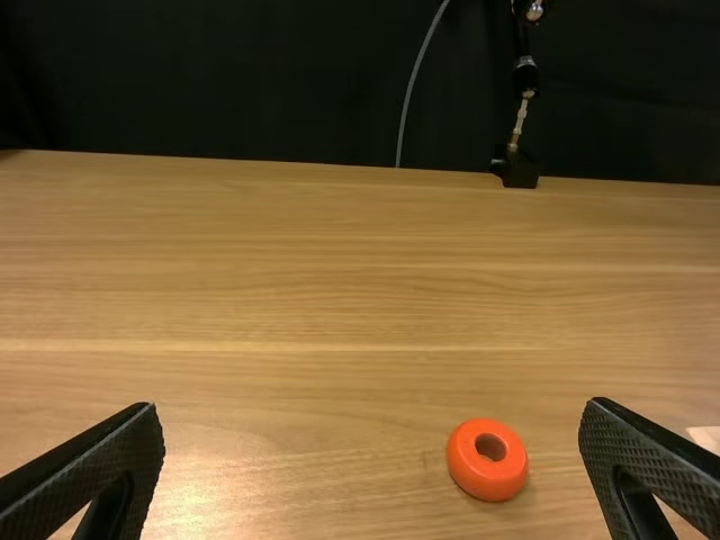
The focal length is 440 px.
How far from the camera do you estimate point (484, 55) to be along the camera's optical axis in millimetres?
628

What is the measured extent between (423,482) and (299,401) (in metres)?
0.087

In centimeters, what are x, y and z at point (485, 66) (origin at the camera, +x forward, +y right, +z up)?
(63.6, 17.7, 29.2)

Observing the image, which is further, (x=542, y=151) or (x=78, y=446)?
(x=542, y=151)

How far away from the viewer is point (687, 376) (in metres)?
0.319

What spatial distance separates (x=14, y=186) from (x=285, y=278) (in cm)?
33.9

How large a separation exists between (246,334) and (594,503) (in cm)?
23.6

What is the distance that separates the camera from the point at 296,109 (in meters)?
0.657

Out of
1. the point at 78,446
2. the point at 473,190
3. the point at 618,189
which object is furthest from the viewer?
the point at 618,189

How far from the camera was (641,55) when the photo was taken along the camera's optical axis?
2.159 ft

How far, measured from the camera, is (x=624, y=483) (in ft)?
0.218

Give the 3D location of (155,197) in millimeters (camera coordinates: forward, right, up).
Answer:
(477, -227, 77)

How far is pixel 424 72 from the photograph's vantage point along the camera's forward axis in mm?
641

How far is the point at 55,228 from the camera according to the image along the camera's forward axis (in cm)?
40.8

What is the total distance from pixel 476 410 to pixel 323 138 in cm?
51.8

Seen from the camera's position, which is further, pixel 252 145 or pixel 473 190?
pixel 252 145

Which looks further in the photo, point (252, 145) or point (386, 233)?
point (252, 145)

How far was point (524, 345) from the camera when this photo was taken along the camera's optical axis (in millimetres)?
332

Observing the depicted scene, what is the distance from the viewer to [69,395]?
259 mm

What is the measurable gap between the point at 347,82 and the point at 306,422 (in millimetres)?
527

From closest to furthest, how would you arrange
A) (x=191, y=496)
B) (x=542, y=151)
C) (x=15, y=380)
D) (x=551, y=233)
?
(x=191, y=496) → (x=15, y=380) → (x=551, y=233) → (x=542, y=151)

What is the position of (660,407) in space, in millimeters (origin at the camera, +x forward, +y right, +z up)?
(291, 199, -94)

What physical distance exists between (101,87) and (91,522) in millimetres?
707
